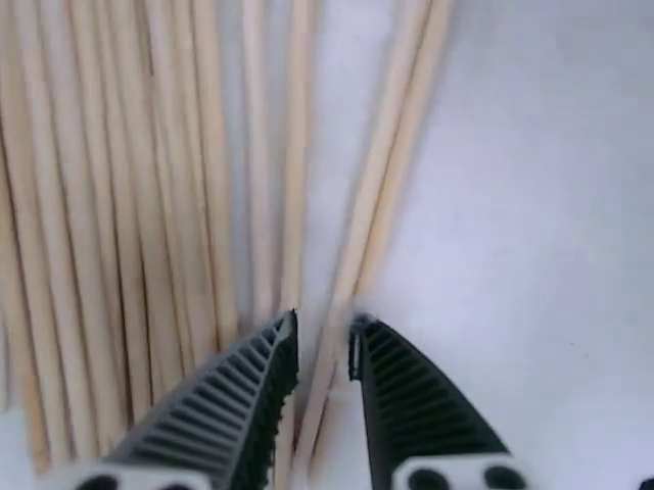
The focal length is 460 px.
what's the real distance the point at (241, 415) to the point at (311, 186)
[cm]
about 5.8 cm
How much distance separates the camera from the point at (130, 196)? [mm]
about 120 mm
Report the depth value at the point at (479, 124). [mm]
about 112 mm
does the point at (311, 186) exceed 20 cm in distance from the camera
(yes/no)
no
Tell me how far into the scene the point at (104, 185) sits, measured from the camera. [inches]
about 4.7 in
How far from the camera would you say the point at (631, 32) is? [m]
about 0.103 m
